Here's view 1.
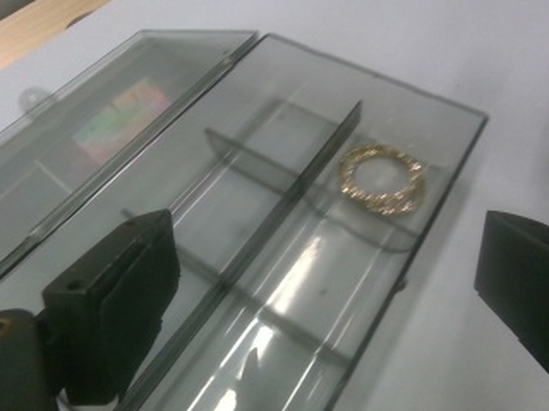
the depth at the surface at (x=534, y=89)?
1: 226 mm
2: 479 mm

1

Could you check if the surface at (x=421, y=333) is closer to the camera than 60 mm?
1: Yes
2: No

2

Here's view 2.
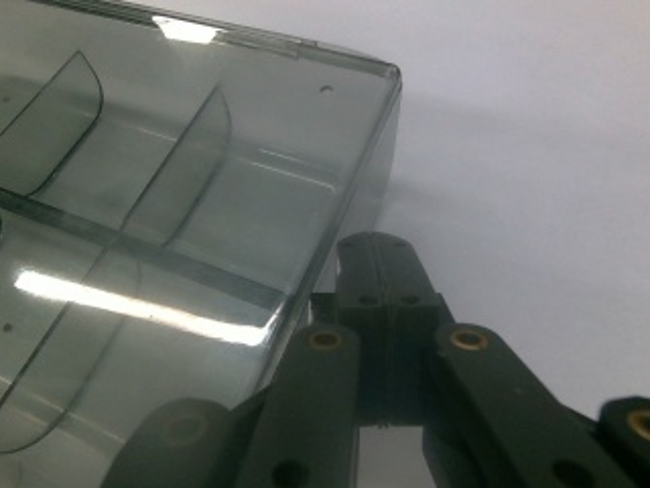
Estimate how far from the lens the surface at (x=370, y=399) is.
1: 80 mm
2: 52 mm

1

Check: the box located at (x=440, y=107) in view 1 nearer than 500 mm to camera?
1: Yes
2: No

1

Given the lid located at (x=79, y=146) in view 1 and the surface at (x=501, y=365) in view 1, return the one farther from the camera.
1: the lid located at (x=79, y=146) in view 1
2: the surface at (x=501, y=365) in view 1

1

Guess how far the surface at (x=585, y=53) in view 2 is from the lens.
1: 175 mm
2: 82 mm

1

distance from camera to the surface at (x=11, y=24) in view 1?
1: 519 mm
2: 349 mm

2

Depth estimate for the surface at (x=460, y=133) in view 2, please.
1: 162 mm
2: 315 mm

1

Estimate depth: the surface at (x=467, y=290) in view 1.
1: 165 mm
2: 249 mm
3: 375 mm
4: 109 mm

1

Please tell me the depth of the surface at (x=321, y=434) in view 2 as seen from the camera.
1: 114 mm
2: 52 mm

2

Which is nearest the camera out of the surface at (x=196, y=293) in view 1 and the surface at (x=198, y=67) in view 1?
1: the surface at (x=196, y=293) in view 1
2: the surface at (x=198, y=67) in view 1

1

